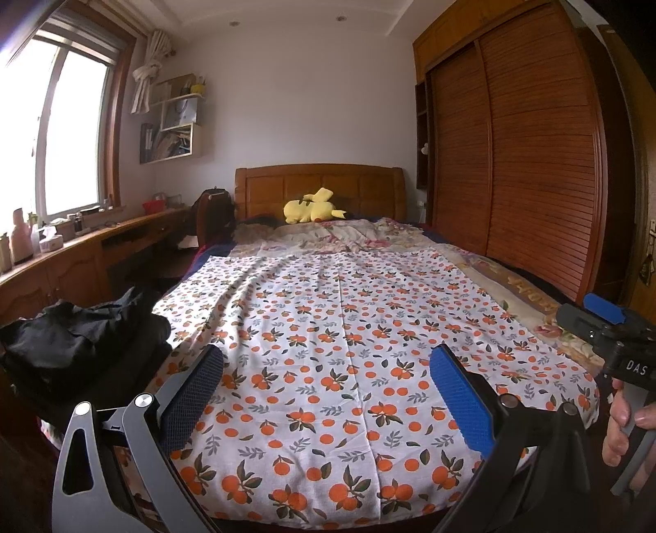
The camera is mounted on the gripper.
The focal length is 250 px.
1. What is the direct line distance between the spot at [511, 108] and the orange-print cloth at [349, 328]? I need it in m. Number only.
1.29
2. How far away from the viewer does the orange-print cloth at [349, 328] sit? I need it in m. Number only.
0.65
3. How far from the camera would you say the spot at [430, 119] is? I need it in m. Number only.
1.59
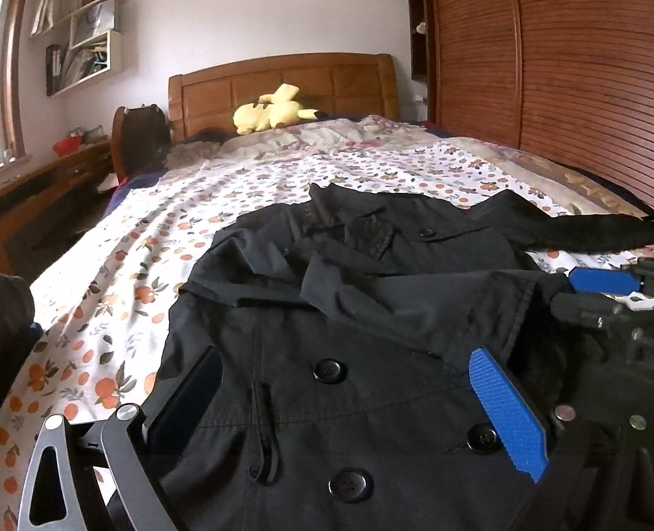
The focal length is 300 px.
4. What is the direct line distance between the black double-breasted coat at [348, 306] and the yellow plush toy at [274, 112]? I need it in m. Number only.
1.57
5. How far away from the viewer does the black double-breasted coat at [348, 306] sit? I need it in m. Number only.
0.27
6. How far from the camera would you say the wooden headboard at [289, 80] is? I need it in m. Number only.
1.63
